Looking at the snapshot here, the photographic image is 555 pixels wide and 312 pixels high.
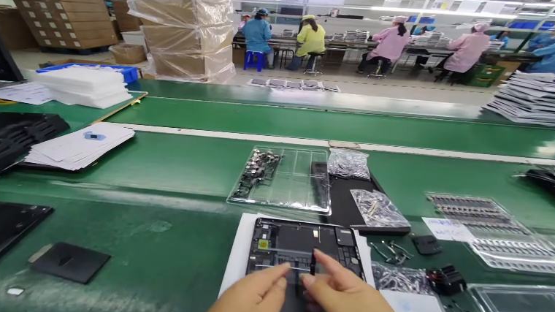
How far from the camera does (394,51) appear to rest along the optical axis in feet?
12.45

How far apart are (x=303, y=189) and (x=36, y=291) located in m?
0.50

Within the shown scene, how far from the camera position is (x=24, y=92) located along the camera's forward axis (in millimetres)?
881

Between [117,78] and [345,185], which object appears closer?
[345,185]

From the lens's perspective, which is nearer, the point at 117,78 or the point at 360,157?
the point at 360,157

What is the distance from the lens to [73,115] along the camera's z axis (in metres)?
0.76

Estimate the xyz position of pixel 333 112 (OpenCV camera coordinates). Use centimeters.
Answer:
(24.6, -25.7, 99.5)

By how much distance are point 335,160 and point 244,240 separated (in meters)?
0.39

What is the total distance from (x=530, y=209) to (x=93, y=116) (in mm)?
1380

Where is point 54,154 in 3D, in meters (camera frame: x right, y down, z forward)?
(-0.594, -0.004, 0.577)

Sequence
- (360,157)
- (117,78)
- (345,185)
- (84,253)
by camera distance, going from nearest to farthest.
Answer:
(84,253) → (345,185) → (360,157) → (117,78)

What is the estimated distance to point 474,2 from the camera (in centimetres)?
314.3

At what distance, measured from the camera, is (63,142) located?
2.052 ft

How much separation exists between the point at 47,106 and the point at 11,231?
728 mm

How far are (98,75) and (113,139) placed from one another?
503 mm

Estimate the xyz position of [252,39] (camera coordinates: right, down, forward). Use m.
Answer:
(-0.414, -2.583, 3.451)

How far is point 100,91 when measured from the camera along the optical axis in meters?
0.82

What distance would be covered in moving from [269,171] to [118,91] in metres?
0.80

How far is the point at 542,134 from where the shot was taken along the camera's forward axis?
1231mm

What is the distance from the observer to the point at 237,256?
376mm

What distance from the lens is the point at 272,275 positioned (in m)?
0.29

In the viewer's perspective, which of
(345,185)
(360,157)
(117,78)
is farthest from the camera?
(117,78)
